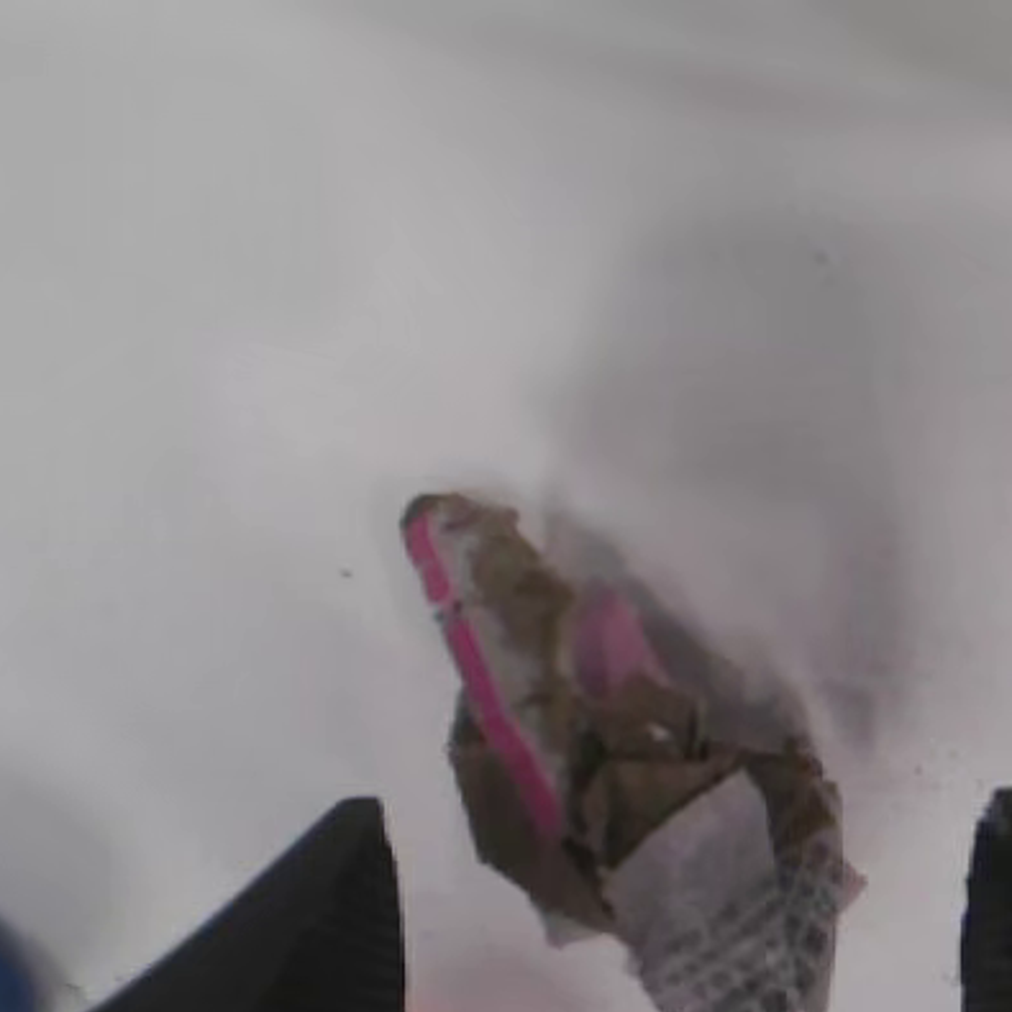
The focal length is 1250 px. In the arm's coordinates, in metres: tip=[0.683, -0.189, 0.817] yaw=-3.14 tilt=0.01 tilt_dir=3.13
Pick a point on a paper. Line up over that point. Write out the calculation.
Paper: at (634, 798)
Going straight down, the gripper lands at: (676, 830)
Gap right in the image: about -0.004 m
Gap up in the image: about 0.005 m
Image right, in the arm's axes = (cos(yaw), sin(yaw)) = (cos(-3.14), sin(-3.14)) = (-1.000, -0.002)
Image up, in the arm's axes = (-sin(yaw), cos(yaw)) = (0.002, -1.000)
Move = gap right * image right + gap up * image up = -0.004 * (-1.000, -0.002) + 0.005 * (0.002, -1.000) = (0.004, -0.005) m
Goal = tip + move = (0.683, -0.189) + (0.004, -0.005) = (0.687, -0.194) m
Distance to move = sqrt(0.004^2 + (-0.005)^2) = 0.006 m
Lined up already (within 0.02 m)? 0.006 < 0.02, so yes
